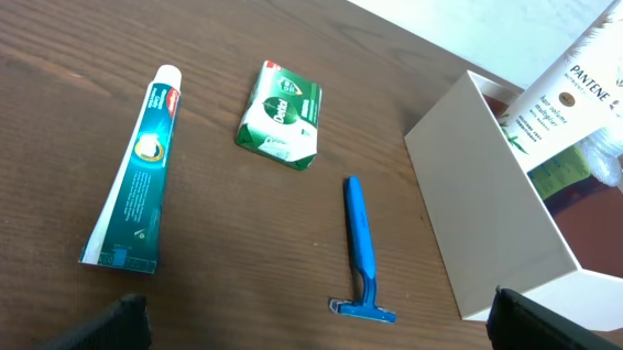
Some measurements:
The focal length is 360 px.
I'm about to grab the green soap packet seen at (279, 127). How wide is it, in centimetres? 5.5 cm
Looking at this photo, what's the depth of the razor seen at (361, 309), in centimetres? 21.7 cm
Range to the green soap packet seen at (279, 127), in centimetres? 25.5 cm
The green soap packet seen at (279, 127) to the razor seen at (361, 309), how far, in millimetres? 134 mm
